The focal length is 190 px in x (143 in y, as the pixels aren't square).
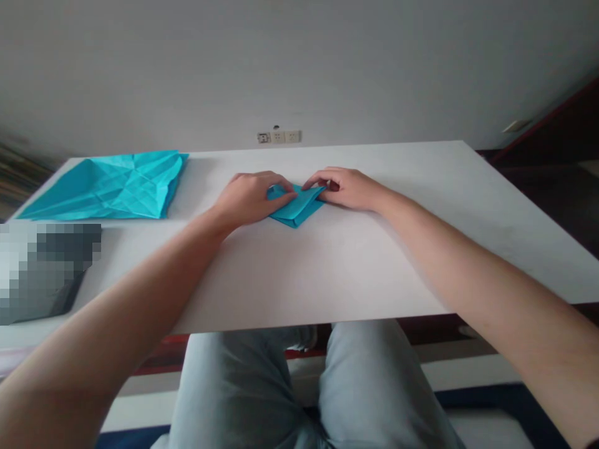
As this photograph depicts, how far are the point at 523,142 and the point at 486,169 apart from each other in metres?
1.33

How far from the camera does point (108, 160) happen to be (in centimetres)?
38.9

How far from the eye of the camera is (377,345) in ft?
1.15

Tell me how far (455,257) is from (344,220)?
15.3 centimetres

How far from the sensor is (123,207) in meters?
0.32

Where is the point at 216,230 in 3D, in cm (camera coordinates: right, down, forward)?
(-10.5, 0.9, 24.1)

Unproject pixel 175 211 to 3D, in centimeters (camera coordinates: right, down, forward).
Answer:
(-21.5, -2.9, 32.9)

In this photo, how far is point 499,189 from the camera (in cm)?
36.1

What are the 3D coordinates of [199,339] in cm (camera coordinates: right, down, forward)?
(-19.8, 30.1, 37.1)

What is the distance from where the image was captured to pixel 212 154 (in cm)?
42.0

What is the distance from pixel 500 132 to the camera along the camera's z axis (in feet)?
4.11

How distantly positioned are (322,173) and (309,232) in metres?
0.13

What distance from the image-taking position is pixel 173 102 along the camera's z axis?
1034mm

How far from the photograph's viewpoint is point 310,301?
0.24 m

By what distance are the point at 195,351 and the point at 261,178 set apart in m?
0.44

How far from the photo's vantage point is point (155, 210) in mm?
313
